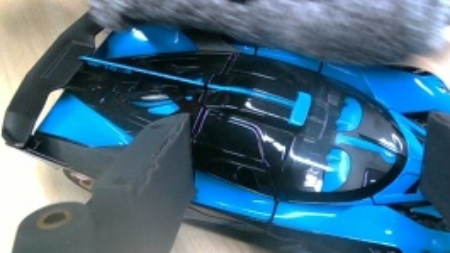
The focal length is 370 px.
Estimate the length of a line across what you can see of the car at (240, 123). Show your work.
Actual size ≈ 12.6 cm
Endpoints: (44, 56), (417, 185)
Apparent size = √((417 - 44)² + (185 - 56)²) = 395 px
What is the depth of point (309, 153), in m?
0.102
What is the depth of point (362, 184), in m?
0.102
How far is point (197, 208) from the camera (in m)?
0.103
